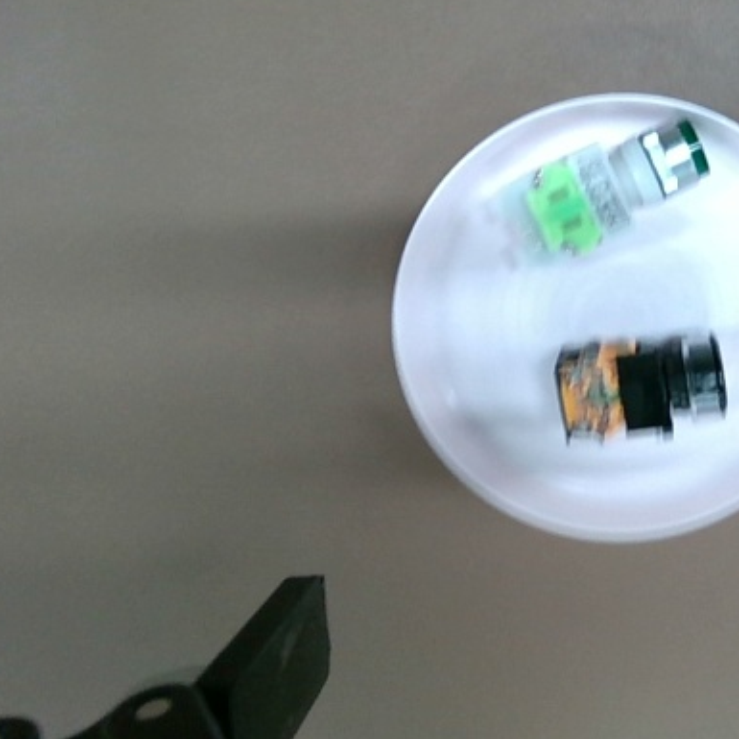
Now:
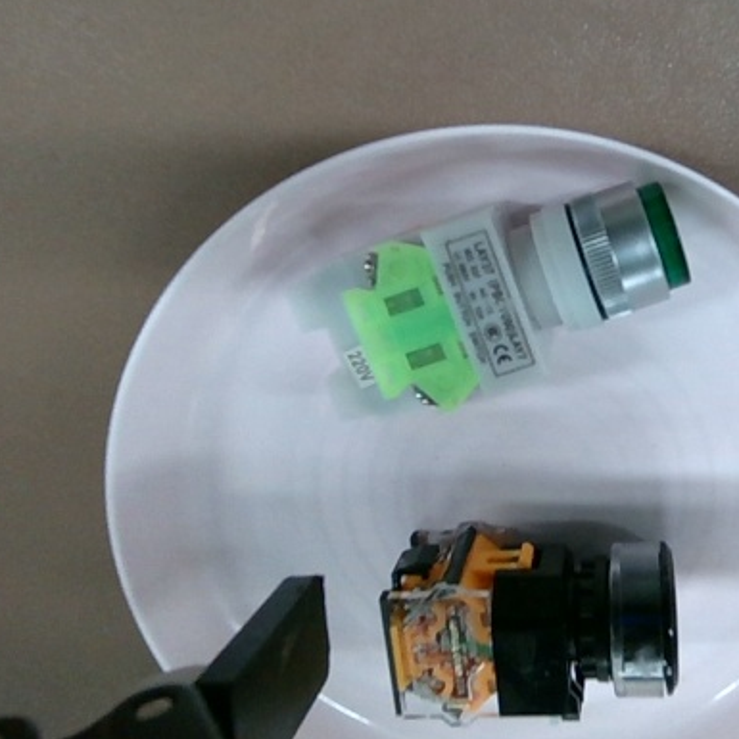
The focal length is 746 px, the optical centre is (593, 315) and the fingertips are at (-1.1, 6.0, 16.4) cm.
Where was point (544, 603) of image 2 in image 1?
[646, 367]
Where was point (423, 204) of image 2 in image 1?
[560, 146]
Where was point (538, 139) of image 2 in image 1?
[617, 102]
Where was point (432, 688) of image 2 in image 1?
[587, 422]
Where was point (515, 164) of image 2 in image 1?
[607, 117]
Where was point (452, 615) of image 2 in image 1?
[594, 379]
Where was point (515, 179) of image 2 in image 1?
[608, 126]
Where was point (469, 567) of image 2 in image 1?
[600, 354]
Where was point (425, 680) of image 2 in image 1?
[582, 419]
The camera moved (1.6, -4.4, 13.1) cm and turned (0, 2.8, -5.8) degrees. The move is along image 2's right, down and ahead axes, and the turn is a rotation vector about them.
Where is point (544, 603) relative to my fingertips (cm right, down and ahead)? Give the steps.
In image 1: (646, 367)
Lens distortion: small
Without the rotation = (646, 367) rotated by (0, -2.8, 5.8) degrees = (604, 370)
Disparity in y = 370 − 603 = -233 px
Pixels from centre = 370 − 315 = 55 px
Depth = (focal length × move down − pixels from centre × move ahead) ÷ disparity = (746 × (-4.4) − 55 × 13.1) ÷ (-233) = (-3282.4 − 720.5) ÷ (-233) = -4002.9 ÷ (-233) = 17.2 cm
Right of the camera = (x − centre x) × depth ÷ focal length = (544 − 593) × 17.2 ÷ 746 = -1.1 cm
Down from the camera = (y − centre y) × depth ÷ focal length = (603 − 315) × 17.2 ÷ 746 = 6.6 cm
Offset = (right, down, depth) − fingertips = (-1.1, 6.6, 17.2) − (-1.1, 6.0, 16.4) = (0.0, 0.6, 0.8) cm
Between the fingers? maybe
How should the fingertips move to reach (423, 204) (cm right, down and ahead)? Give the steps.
In image 1: (560, 146)
Lens distortion: small
Without the rotation = (560, 146) rotated by (0, -2.8, 5.8) degrees = (541, 141)
Disparity in x = 541 − 423 = 118 px
Pixels from centre = 541 − 593 = -52 px
Depth = (focal length × move right − pixels from centre × move ahead) ÷ disparity = (746 × 1.6 − (-52) × 13.1) ÷ 118 = (1193.6 − (-681.2)) ÷ 118 = 1874.8 ÷ 118 = 15.9 cm
Right of the camera = (x − centre x) × depth ÷ focal length = (423 − 593) × 15.9 ÷ 746 = -3.6 cm
Down from the camera = (y − centre y) × depth ÷ focal length = (204 − 315) × 15.9 ÷ 746 = -2.4 cm
Offset = (right, down, depth) − fingertips = (-3.6, -2.4, 15.9) − (-1.1, 6.0, 16.4) = (-2.5, -8.4, -0.5) cm
Between the fingers? no
